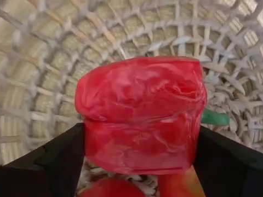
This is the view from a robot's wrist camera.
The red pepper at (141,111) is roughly 0.06 meters across.
